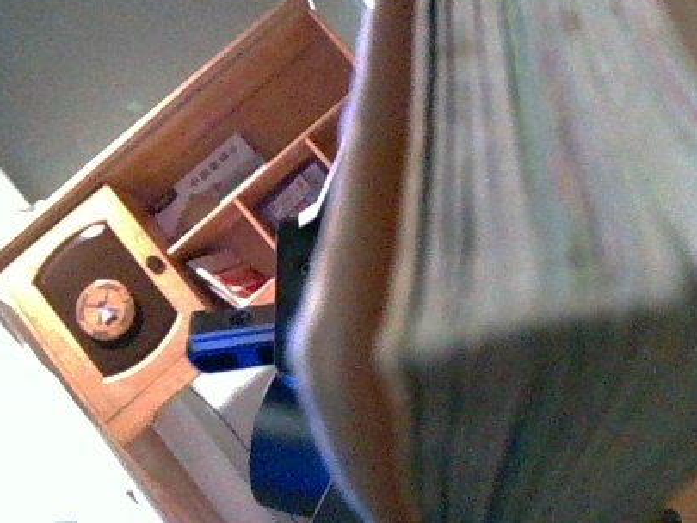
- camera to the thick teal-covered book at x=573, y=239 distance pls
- Around 2.5 inches
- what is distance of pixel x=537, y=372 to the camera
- Around 2.5 inches
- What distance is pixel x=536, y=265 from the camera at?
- Around 2.5 inches
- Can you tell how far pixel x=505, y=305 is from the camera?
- Around 2.5 inches
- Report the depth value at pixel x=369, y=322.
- Around 2.6 inches
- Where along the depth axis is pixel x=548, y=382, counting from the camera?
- Around 2.5 inches
